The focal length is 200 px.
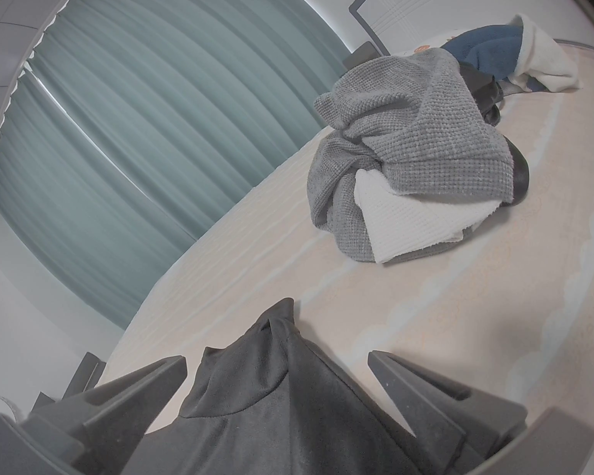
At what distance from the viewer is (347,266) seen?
0.184m

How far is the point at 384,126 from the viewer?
0.143m

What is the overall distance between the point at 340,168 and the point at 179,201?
53.97 inches

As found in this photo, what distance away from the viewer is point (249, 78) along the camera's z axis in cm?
103.7

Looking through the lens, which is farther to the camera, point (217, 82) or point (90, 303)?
point (90, 303)

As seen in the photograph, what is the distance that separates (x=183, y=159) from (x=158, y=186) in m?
0.271

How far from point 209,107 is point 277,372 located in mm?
1404

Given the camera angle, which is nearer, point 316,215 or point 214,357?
point 214,357

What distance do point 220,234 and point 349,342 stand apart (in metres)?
0.688

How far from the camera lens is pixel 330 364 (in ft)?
0.374

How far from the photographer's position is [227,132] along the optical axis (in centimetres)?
114.6

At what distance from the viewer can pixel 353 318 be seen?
0.140m

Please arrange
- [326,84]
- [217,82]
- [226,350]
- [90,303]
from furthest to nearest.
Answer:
1. [90,303]
2. [326,84]
3. [217,82]
4. [226,350]

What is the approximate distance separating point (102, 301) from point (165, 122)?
194.0 cm

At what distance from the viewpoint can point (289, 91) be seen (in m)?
1.125

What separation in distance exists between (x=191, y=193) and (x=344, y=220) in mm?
1339

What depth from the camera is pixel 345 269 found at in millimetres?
183

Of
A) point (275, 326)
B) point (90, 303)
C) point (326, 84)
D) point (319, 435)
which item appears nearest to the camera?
point (319, 435)

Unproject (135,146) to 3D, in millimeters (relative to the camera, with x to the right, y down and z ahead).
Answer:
(-1057, -644, 1029)

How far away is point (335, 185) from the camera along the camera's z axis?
219 mm

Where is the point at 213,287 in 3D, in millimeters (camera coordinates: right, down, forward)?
(-165, 98, 363)

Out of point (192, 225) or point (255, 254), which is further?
point (192, 225)

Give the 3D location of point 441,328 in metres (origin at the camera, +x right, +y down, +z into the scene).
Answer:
(0.086, 0.050, 0.096)
